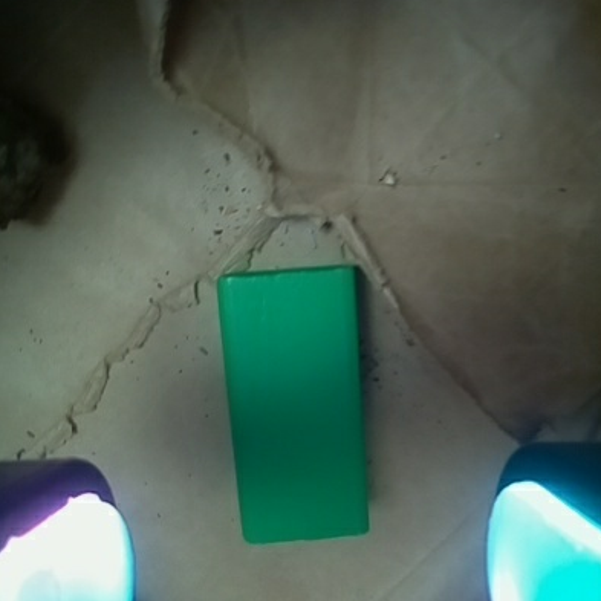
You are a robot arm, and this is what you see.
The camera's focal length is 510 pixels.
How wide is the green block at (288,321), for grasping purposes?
Looks like 2.8 centimetres.
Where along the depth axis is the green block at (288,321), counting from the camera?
Roughly 10.7 centimetres.
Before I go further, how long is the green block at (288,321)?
My estimate is 5.9 centimetres.
